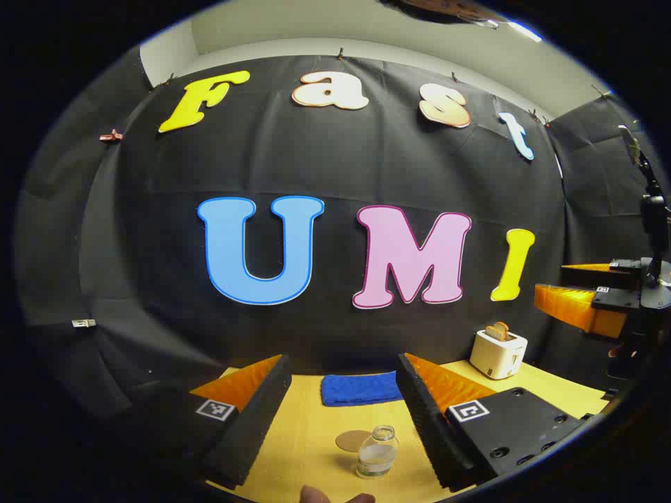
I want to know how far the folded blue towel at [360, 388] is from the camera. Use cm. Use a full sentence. In camera coordinates, the folded blue towel at [360, 388] has a depth of 56.9 centimetres.
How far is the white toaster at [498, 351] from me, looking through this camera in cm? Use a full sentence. The camera sees the white toaster at [498, 351] at a depth of 53.5 centimetres.
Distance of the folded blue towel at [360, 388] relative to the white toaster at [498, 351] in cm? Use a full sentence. The real-world distance between the white toaster at [498, 351] and the folded blue towel at [360, 388] is approximately 48.1 centimetres.
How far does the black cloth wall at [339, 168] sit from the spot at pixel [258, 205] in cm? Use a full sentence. The distance separating the spot at pixel [258, 205] and the black cloth wall at [339, 168] is roughly 23.8 centimetres.
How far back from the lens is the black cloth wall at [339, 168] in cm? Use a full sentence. From the viewpoint of this photo, the black cloth wall at [339, 168] is 56.4 centimetres away.
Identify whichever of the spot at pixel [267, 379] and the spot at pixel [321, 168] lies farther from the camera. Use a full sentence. Checking the spot at pixel [267, 379] against the spot at pixel [321, 168], the farther from the camera turns out to be the spot at pixel [321, 168].
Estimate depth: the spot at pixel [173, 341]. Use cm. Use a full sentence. The spot at pixel [173, 341] is at a depth of 57.8 centimetres.
